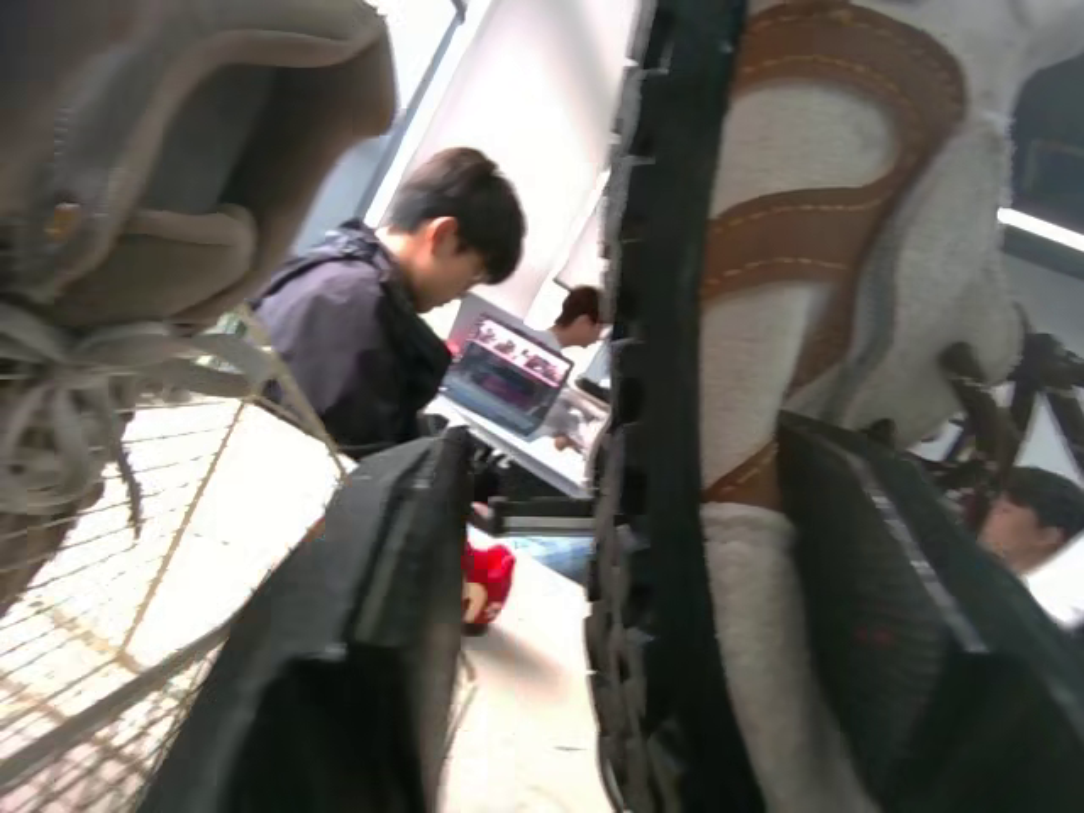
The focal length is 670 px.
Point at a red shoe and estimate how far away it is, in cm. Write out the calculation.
Pixel: (486, 568)
Edge pixels: (488, 547), (488, 625)
Span in pixels = 625 − 547 = 78 px
True span ≈ 5.9 cm
Distance from the camera = focal length × true span ÷ span in pixels = 670 × 5.9 ÷ 78 = 50.7 cm
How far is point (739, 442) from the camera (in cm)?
8.8
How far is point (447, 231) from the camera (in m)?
1.005
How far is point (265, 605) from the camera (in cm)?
6.3
